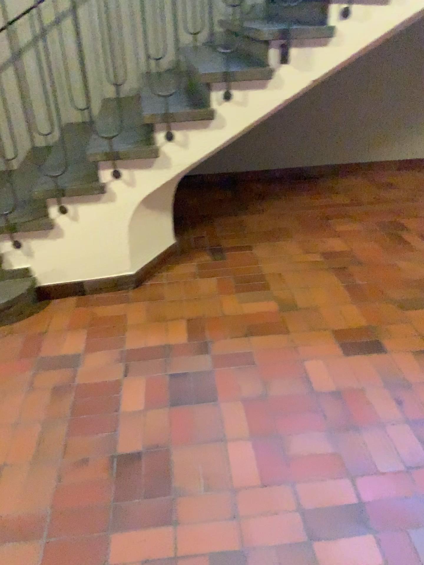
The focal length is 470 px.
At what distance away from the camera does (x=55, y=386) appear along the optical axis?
206cm

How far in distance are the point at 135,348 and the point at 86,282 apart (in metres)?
0.65

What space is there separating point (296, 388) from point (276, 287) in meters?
0.82

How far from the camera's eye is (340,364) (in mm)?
2113

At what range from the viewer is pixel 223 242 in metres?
3.23

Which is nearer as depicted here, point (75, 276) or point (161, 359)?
point (161, 359)

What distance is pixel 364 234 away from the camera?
3.27 meters

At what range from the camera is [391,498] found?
1.54 metres

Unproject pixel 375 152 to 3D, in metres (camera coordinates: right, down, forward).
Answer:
(1.53, -1.16, 4.37)

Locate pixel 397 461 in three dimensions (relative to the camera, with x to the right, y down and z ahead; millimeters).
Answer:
(663, 658, 1665)

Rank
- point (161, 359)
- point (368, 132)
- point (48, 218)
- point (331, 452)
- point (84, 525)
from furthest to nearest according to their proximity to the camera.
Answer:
1. point (368, 132)
2. point (48, 218)
3. point (161, 359)
4. point (331, 452)
5. point (84, 525)

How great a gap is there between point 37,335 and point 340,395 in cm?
150

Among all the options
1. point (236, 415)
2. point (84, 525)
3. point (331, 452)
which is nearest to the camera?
point (84, 525)

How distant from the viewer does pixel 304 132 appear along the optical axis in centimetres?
420

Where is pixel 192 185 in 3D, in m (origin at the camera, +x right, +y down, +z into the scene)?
(-0.17, -0.82, 4.22)

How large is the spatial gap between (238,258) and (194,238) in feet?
1.42

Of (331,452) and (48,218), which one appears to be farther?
(48,218)

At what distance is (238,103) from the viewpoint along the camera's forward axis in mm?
2357

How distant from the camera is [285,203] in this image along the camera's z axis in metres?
3.83

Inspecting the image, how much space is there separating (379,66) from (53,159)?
2.82 metres

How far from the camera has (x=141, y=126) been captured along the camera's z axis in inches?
94.1

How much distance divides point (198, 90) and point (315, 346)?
1.47 metres

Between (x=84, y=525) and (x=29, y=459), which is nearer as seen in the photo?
(x=84, y=525)
